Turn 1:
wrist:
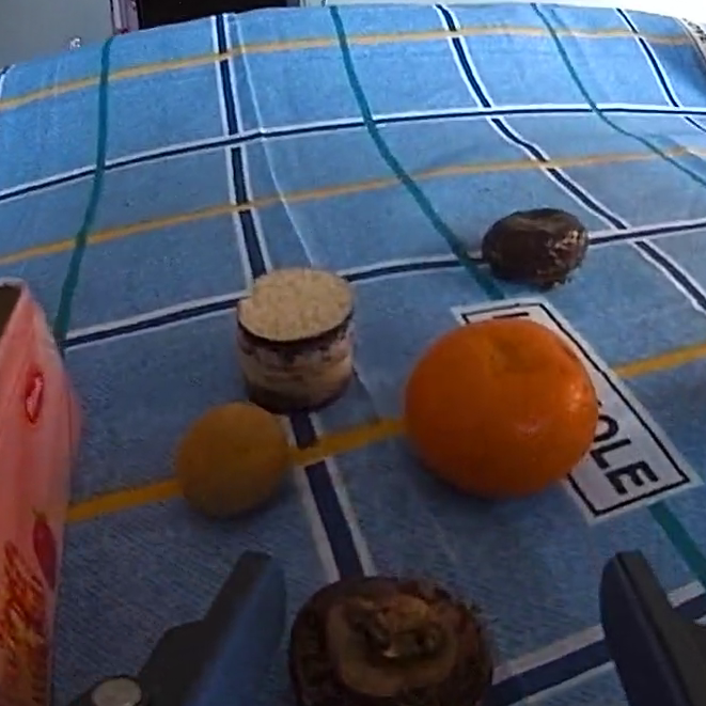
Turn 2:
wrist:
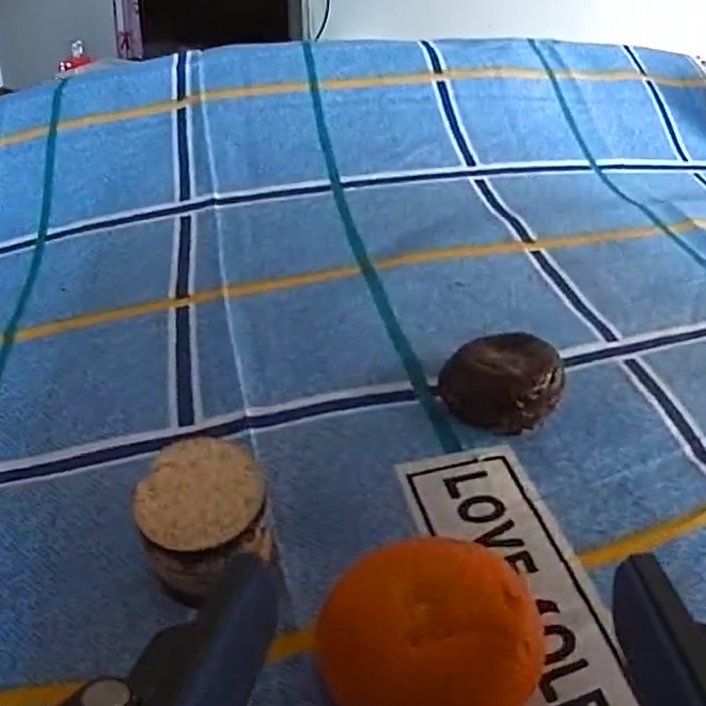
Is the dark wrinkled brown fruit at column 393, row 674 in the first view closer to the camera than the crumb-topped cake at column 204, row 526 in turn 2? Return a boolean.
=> True
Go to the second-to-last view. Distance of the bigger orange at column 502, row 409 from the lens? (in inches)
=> About 5.7 in.
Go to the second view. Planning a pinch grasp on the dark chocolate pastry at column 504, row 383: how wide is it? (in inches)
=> About 1.4 in.
